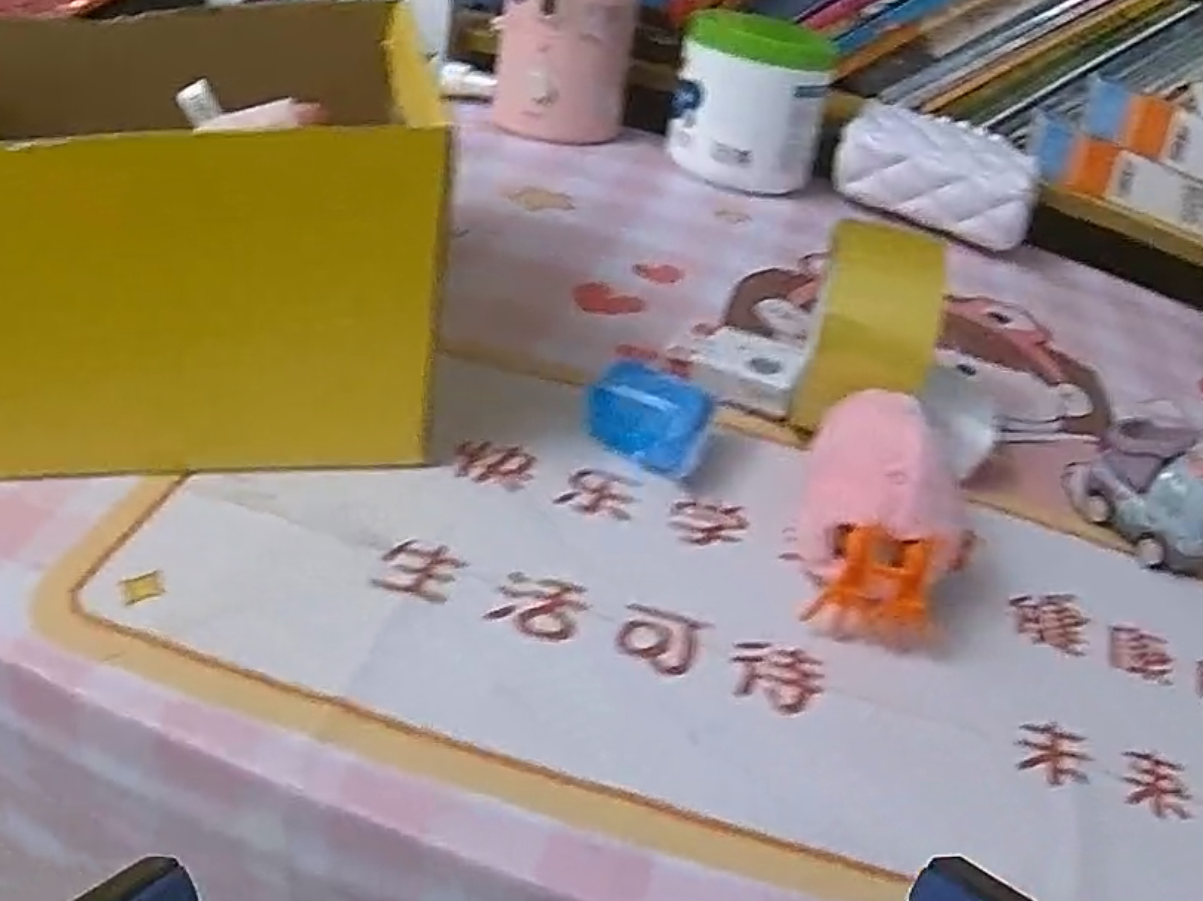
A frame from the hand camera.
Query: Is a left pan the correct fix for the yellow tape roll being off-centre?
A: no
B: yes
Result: A
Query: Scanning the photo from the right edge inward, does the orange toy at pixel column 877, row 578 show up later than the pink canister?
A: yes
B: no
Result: B
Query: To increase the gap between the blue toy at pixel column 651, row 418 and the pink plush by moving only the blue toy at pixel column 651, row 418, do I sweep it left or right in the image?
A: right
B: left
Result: B
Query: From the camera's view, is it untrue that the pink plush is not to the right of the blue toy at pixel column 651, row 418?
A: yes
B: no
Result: A
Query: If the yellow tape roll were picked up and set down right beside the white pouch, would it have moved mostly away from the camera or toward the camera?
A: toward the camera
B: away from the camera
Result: B
